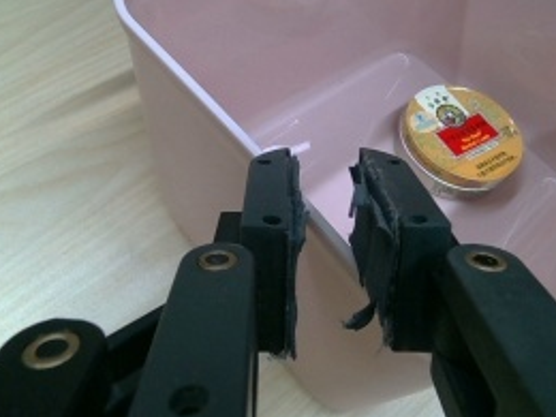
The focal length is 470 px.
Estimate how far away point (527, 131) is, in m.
0.287
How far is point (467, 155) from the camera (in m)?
0.252
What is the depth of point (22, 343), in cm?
5.8
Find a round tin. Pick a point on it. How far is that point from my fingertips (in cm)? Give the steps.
Where the fingertips would meet: at (325, 197), depth ≈ 11.4 cm
Round tin: at (460, 140), depth ≈ 25.7 cm
Ahead = object depth - fingertip depth = 25.7 - 11.4 = 14.3 cm
Right of the fingertips ≈ 8.7 cm
Down from the fingertips ≈ -2.2 cm
Straight-line distance = sqrt(ahead^2 + right^2 + down^2) = sqrt(14.3^2 + 8.7^2 + (-2.2)^2) = 16.9 cm
